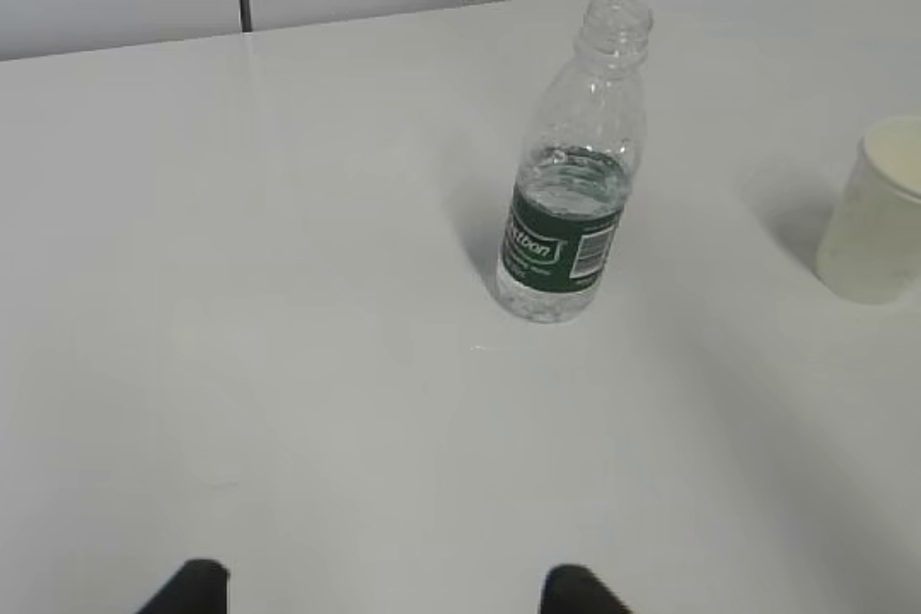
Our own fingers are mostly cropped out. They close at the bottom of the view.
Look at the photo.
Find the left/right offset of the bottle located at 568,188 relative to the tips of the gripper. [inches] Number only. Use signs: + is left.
-3.4
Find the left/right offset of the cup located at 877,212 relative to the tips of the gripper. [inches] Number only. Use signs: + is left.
-10.2
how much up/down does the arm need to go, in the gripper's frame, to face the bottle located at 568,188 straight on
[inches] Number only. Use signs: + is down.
-0.8
